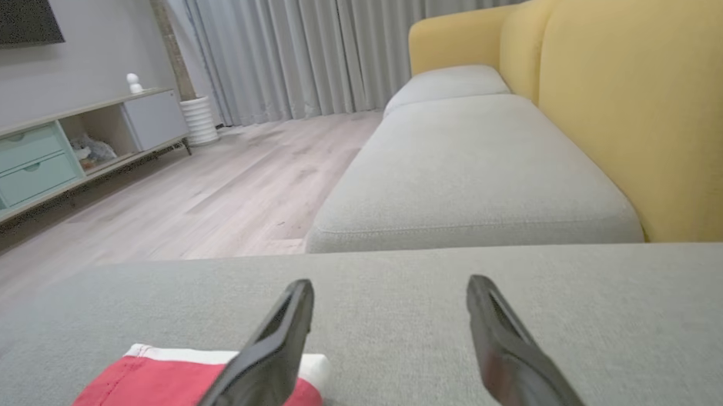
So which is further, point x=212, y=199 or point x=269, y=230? Point x=212, y=199 sits farther back.
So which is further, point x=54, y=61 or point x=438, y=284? Point x=54, y=61 sits farther back.
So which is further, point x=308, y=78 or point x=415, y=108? Point x=308, y=78 sits farther back.
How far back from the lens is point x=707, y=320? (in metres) The camera is 0.28 meters from point x=707, y=320.
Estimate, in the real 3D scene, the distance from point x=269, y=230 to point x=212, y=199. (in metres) Looks like 0.64 meters.
